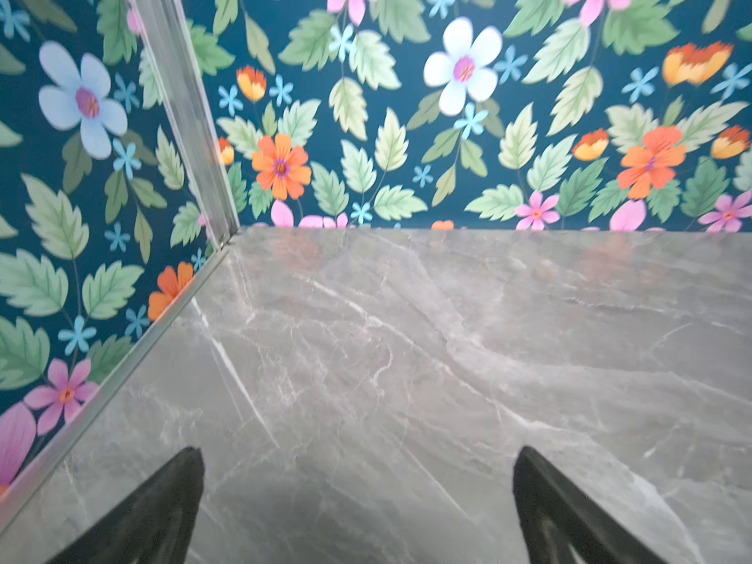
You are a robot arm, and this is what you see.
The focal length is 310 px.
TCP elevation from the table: 112 millimeters
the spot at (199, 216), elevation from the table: 46 millimeters
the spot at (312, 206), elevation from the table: 27 millimeters
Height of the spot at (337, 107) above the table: 152 millimeters
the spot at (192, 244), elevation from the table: 23 millimeters
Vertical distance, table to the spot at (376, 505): 0 millimeters
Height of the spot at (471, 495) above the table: 0 millimeters
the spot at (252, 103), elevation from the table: 160 millimeters
